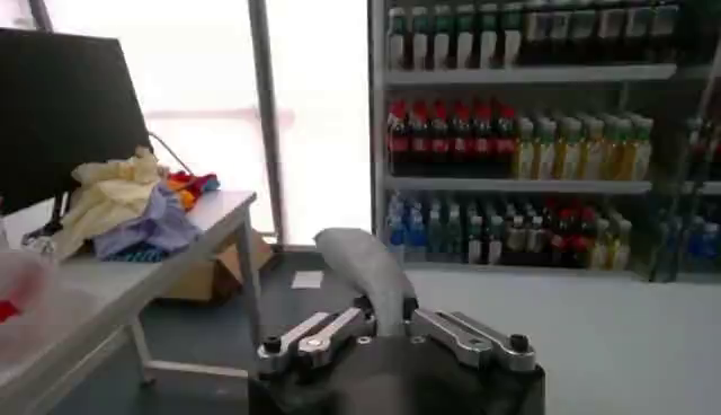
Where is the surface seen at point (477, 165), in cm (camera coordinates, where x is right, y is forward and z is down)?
(41.2, 132.3, -16.9)

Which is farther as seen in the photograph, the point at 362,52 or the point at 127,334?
the point at 362,52

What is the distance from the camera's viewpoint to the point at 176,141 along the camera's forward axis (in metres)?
2.125

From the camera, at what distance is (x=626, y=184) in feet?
3.987

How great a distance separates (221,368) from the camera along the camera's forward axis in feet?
4.370

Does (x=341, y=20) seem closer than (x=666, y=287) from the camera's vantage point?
No

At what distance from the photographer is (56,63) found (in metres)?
0.804

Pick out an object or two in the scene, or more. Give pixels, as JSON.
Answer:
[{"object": "grey cloth", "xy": [363, 272]}]

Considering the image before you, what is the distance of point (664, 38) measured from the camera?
3.721 ft

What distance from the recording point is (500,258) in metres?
1.384

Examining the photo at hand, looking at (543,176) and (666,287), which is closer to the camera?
(666,287)

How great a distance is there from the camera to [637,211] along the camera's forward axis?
1316mm

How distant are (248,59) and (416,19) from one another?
1038 millimetres

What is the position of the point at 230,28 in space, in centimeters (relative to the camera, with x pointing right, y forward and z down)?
(-66.0, 185.9, -92.4)

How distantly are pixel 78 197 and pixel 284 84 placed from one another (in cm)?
129.8

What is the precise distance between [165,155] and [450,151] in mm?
1709

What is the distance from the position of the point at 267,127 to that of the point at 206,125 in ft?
1.229

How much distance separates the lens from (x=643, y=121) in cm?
119.4
